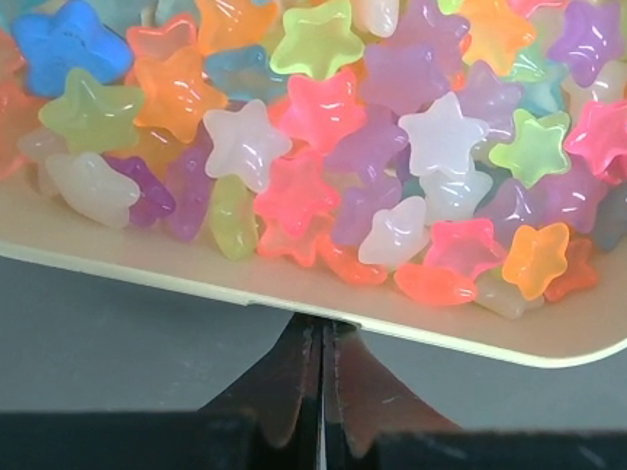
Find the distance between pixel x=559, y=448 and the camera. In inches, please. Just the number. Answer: 1.3
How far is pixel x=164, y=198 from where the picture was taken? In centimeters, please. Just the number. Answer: 12.4
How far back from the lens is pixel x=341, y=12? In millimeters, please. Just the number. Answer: 122
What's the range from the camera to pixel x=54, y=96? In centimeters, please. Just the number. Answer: 12.0
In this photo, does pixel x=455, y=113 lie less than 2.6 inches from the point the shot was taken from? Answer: no
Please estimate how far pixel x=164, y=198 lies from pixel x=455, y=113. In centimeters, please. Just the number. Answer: 6.8
